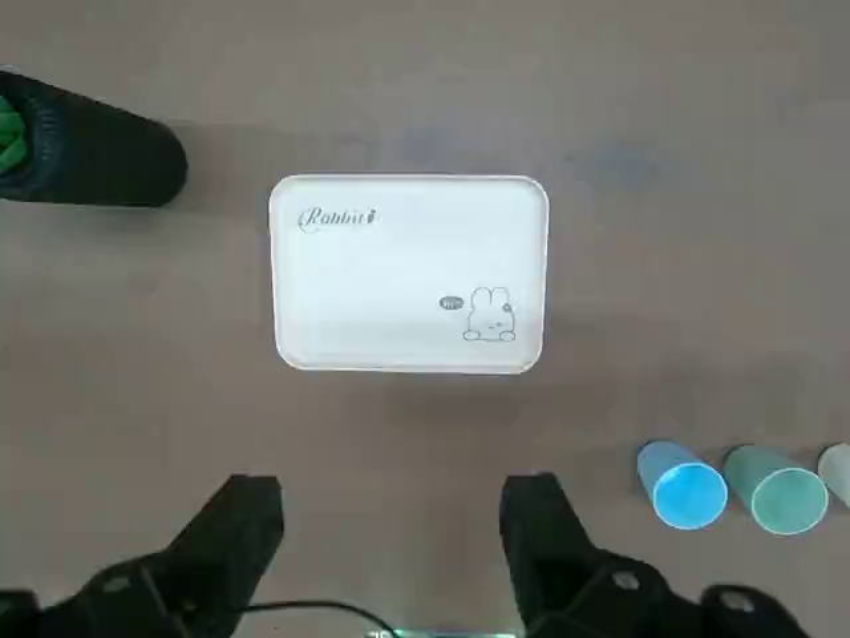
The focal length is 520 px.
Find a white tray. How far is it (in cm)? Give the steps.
Location: (409, 274)
Edges: (271, 271), (545, 275)
Size in pixels = sqrt((545 - 271)^2 + (275 - 271)^2) = 274 px
Physical size ≈ 31.1 cm
Depth = focal length * physical size / size in pixels = 520 * 31.1 / 274 = 59.0 cm
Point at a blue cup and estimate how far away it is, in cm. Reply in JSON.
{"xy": [681, 487], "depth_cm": 57.5}
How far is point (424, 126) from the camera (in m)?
0.55
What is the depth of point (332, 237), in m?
0.58
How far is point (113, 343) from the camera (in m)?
0.62
